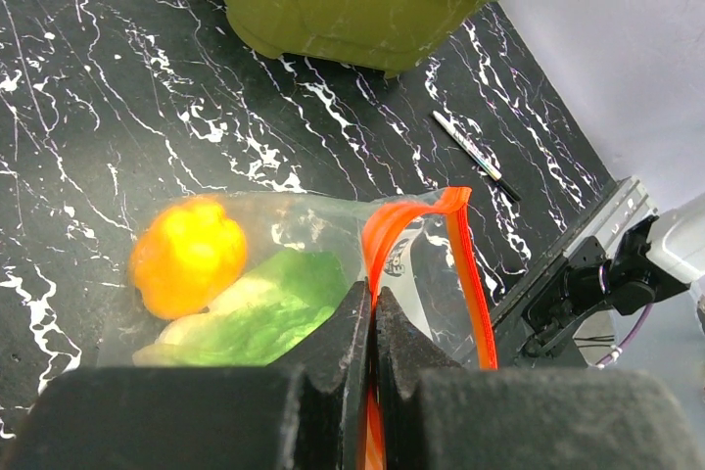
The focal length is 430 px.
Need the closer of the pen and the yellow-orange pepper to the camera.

The yellow-orange pepper.

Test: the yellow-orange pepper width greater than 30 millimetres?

Yes.

